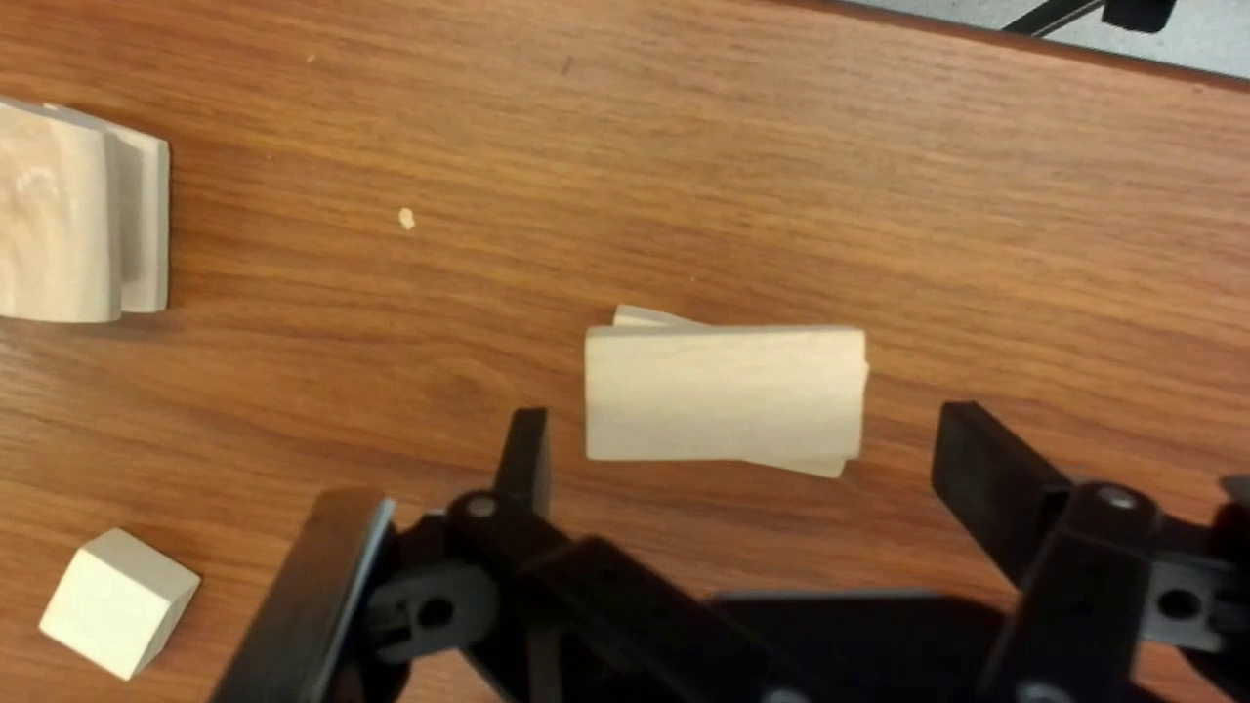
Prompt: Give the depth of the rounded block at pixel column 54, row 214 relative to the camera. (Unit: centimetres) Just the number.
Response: 17.8

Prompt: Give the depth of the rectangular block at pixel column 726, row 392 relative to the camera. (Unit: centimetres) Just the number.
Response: 17.6

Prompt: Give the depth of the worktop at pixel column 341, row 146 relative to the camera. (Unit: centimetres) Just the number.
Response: 20.0

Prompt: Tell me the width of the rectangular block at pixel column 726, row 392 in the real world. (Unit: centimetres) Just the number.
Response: 3.2

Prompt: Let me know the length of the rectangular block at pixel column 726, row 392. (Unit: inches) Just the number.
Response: 2.6

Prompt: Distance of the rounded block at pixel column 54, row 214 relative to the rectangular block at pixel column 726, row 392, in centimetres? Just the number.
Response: 17.2

